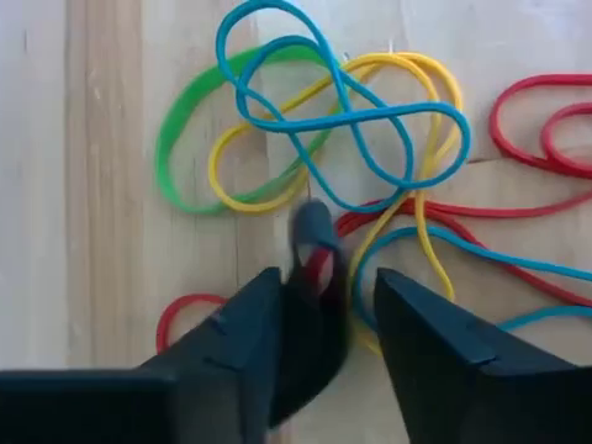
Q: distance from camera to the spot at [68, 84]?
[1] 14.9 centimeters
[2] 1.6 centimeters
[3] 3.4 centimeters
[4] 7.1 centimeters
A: [1]
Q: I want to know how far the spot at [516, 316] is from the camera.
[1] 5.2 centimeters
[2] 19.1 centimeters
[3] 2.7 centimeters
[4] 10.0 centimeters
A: [4]
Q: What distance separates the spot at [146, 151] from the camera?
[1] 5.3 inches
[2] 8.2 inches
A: [1]
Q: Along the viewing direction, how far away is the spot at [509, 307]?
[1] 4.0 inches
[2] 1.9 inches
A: [1]
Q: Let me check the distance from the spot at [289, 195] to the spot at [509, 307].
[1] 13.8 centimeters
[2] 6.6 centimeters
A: [2]
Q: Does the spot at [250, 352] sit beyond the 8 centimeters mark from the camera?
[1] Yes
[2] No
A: [2]
